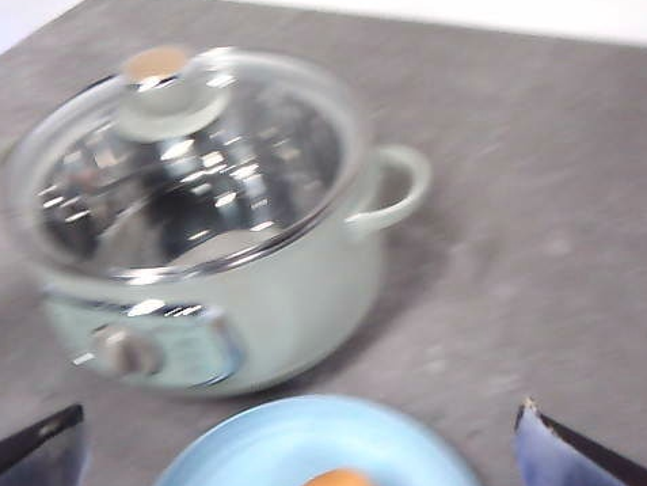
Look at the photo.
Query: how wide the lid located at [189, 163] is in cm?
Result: 22.9
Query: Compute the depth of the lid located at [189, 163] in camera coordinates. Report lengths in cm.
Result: 48.9
